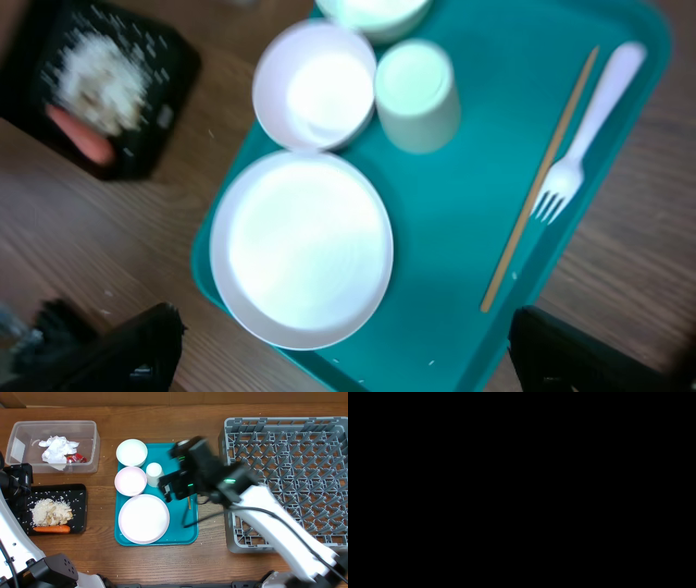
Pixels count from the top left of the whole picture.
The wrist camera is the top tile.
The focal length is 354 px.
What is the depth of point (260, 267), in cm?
35.9
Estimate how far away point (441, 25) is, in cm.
33.6
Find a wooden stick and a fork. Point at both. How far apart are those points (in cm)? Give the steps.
Wooden stick: pixel (541, 180), depth ~ 29.5 cm
Fork: pixel (587, 131), depth ~ 28.5 cm
Offset across the image ~ 5.1 cm
Depth offset = 29.5 - 28.5 = 1.0 cm
Distance = sqrt(offset across the image**2 + depth offset**2) = sqrt(5.1**2 + 1.0**2) = 5.2 cm
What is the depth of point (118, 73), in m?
0.439
